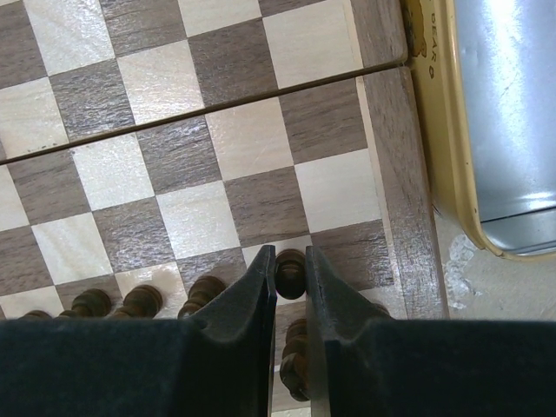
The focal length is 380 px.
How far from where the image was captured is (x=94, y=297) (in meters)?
0.17

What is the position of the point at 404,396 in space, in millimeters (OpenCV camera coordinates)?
(10, 15, 29)

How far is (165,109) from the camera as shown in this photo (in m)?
0.16

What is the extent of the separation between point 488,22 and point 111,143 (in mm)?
167

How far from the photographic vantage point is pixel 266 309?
0.09 metres

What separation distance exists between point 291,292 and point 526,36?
146 millimetres

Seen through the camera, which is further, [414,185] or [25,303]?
[25,303]

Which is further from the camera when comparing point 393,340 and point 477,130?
point 477,130

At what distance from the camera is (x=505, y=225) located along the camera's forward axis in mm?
171

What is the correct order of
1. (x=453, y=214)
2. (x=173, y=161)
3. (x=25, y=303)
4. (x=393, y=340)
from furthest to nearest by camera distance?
(x=25, y=303)
(x=173, y=161)
(x=453, y=214)
(x=393, y=340)

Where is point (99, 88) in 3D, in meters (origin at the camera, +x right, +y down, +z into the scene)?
(-0.073, -0.049, 0.157)

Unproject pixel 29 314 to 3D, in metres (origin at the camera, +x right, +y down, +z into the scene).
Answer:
(-0.117, 0.050, 0.181)

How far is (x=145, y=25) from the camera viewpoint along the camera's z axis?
15.1 centimetres

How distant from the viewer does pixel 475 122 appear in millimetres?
163

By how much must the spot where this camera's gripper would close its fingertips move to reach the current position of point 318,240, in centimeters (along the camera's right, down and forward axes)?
(1.2, -0.4, 1.1)

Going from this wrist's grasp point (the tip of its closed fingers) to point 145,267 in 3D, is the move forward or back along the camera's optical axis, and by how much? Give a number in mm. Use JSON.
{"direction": "forward", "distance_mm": 22}

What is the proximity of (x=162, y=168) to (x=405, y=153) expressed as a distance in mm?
100

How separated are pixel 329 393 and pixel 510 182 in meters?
0.15

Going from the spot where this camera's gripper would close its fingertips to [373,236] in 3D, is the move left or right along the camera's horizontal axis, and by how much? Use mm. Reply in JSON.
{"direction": "right", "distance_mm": 35}

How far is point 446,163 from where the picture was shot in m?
0.13

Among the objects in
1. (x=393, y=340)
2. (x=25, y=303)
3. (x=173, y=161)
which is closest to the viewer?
(x=393, y=340)

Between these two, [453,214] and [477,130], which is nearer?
[453,214]

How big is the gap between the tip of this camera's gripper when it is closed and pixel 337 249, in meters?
0.02

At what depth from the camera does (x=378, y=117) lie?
0.482 ft

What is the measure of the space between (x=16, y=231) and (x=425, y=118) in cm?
18.6

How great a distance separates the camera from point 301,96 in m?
0.15

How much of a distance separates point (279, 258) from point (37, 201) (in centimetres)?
11.1
